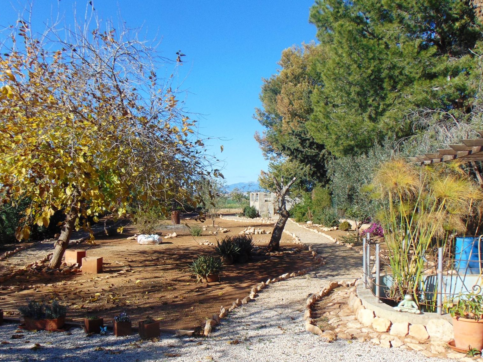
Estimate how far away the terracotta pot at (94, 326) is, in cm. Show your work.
Endpoints: (84, 324), (103, 324)
True size ~ 22.0 cm
Apparent size = 103 - 84 = 19 px
Focal length ~ 410 px
Distance = focal length * true size / apparent size = 410 * 22.0 / 19 = 474.7 cm
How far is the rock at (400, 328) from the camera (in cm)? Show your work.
Endpoints: (389, 329), (408, 329)
True size ~ 19.9 cm
Apparent size = 408 - 389 = 19 px
Distance = focal length * true size / apparent size = 410 * 19.9 / 19 = 429.4 cm
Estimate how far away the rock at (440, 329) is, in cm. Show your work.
Endpoints: (426, 330), (453, 330)
True size ~ 26.9 cm
Apparent size = 453 - 426 = 27 px
Distance = focal length * true size / apparent size = 410 * 26.9 / 27 = 408.5 cm
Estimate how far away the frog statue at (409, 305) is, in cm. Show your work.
Endpoints: (394, 307), (420, 311)
True size ~ 30.0 cm
Apparent size = sqrt((420 - 394)**2 + (311 - 307)**2) = 26 px
Distance = focal length * true size / apparent size = 410 * 30.0 / 26 = 473.1 cm
